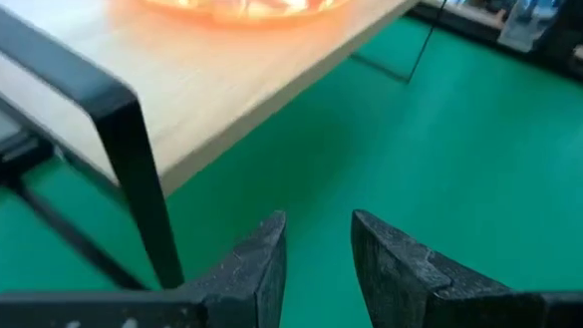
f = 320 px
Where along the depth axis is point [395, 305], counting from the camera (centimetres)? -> 7.0cm
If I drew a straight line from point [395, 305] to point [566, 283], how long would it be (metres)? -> 0.285m
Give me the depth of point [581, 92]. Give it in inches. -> 19.0in
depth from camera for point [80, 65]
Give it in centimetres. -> 8.2cm
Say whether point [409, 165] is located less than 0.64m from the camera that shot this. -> yep
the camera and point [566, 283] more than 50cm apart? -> nope
